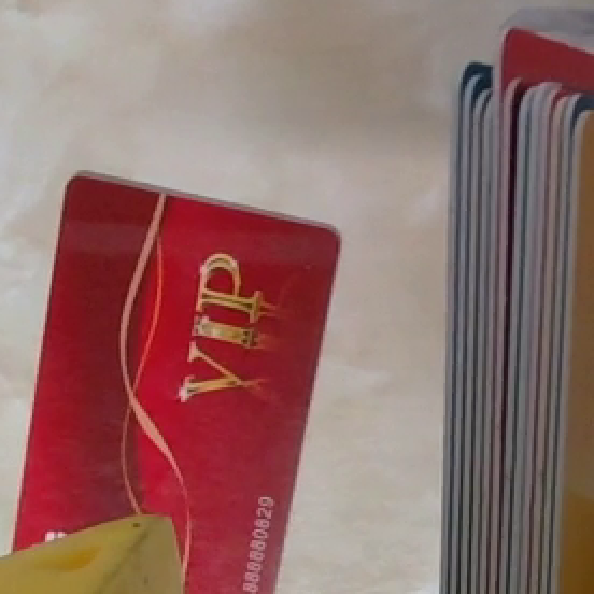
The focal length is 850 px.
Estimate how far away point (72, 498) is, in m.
0.17
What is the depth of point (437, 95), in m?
0.15
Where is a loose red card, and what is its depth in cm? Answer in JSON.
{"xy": [181, 401], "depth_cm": 16.3}
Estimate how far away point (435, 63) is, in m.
0.15
